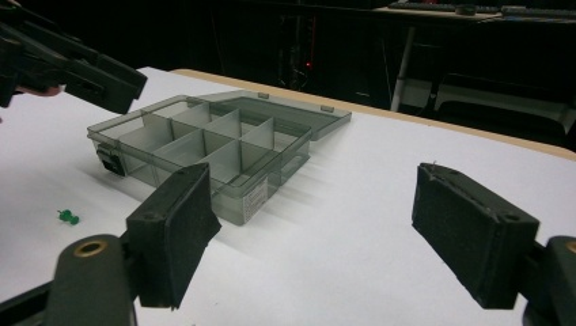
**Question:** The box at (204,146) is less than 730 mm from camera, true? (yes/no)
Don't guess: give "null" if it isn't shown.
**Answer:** yes

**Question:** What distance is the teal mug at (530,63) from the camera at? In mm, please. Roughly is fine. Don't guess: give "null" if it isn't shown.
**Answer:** null

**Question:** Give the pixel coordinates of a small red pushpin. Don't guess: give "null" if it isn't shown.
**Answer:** null

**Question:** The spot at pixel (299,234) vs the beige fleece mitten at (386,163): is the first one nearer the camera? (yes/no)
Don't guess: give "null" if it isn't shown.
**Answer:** null

